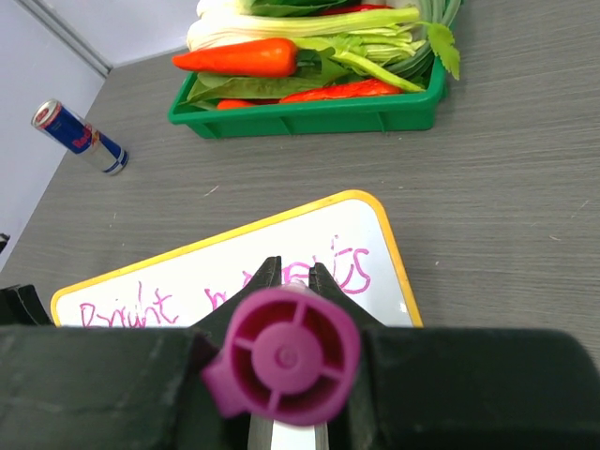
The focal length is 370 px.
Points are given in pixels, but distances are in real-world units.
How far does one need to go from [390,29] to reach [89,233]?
1.691 ft

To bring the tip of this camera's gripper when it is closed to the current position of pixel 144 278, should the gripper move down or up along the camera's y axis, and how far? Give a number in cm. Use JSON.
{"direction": "down", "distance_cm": 2.4}

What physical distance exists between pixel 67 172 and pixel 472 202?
69.5 centimetres

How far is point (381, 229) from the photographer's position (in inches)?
8.89

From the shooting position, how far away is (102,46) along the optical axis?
0.79m

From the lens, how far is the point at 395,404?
32mm

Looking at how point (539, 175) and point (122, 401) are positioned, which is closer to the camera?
point (122, 401)

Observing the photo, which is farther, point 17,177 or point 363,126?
point 17,177

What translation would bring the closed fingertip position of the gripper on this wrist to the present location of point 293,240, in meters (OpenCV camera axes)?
(-0.002, -0.007, 0.095)

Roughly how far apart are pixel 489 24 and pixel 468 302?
0.33 m

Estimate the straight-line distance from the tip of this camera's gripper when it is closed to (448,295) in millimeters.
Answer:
213

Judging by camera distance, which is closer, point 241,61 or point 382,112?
point 382,112

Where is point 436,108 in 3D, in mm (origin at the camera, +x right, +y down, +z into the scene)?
(148, -128, 402)

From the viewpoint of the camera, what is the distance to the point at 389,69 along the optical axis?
38.3cm

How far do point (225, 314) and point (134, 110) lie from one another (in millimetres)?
704

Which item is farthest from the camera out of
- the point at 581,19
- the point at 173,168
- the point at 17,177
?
the point at 17,177

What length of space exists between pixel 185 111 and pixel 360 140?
0.853 ft

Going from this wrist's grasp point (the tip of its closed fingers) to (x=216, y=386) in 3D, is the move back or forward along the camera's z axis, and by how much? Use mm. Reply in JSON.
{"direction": "back", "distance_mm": 101}

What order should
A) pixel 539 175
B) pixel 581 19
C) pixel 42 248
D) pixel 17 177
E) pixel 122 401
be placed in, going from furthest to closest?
1. pixel 17 177
2. pixel 42 248
3. pixel 581 19
4. pixel 539 175
5. pixel 122 401

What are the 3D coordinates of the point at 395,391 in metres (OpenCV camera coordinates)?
(0.008, 0.015, 0.032)

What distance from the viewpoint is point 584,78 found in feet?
1.14

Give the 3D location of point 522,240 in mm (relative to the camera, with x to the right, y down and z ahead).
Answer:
(187, 13, 308)

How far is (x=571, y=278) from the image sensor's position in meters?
0.28

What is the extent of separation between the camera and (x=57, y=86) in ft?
2.47

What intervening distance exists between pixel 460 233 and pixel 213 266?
22.0 cm

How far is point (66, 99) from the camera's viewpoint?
0.77 meters

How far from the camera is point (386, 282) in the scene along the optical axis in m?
0.23
